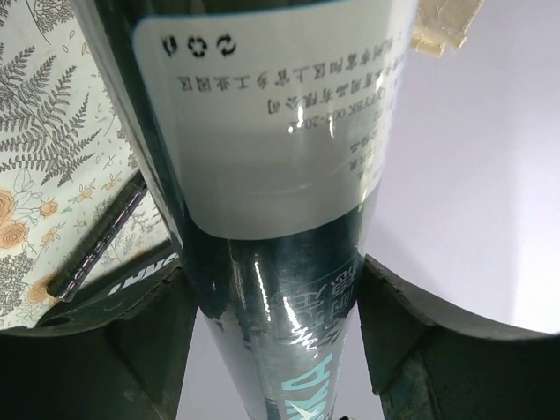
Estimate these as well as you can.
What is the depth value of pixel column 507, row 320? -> It's roughly 884 millimetres from the lens.
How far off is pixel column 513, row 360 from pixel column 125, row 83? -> Close to 77 millimetres.
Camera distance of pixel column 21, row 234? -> 328 millimetres from the camera.
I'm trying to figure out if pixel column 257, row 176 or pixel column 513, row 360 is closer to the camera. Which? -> The closer one is pixel column 513, row 360.
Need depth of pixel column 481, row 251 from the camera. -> 792 millimetres.
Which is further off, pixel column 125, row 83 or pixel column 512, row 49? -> Pixel column 512, row 49.
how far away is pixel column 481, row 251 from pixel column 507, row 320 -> They're about 247 millimetres apart.
